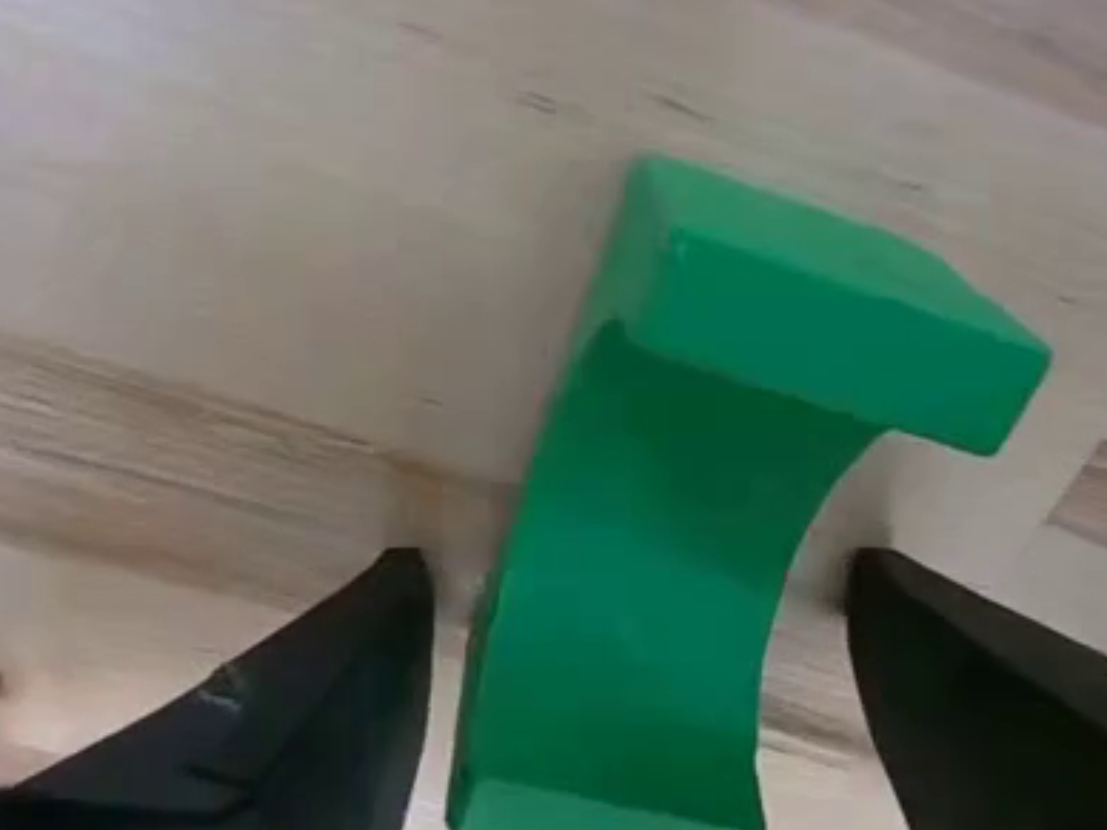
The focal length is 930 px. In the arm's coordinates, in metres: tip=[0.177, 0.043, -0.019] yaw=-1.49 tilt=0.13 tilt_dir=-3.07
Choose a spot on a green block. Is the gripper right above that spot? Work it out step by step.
Green block: at (663, 588)
Going straight down, the gripper lands at: (664, 594)
Offset right in the picture ~ -0.003 m
Offset up in the picture ~ 0.015 m
Picture right, in the arm's axes = (cos(yaw), sin(yaw)) = (cos(-1.49), sin(-1.49)) = (0.081, -0.997)
Picture up, in the arm's axes = (-sin(yaw), cos(yaw)) = (0.997, 0.081)
Move = offset right * picture right + offset up * picture up = -0.003 * (0.081, -0.997) + 0.015 * (0.997, 0.081) = (0.015, 0.004) m
New position = tip + move = (0.177, 0.043) + (0.015, 0.004) = (0.192, 0.047) m
Length of the move = sqrt(0.015**2 + 0.004**2) = 0.016 m
Lined up (within 0.02 m)? 0.016 < 0.02, so yes
